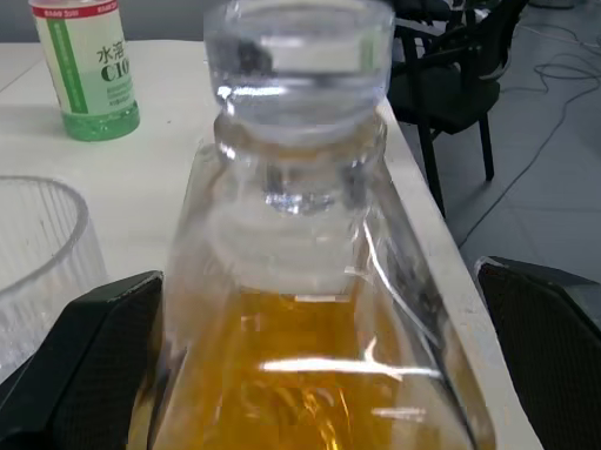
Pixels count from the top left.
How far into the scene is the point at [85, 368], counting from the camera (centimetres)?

~6.1 centimeters.

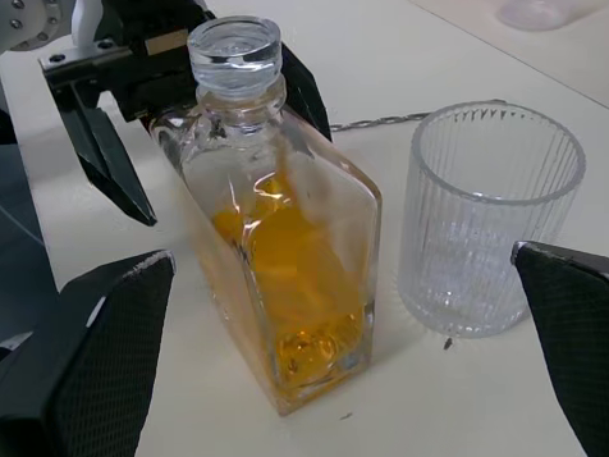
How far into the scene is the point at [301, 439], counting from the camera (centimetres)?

~22.1 centimeters.

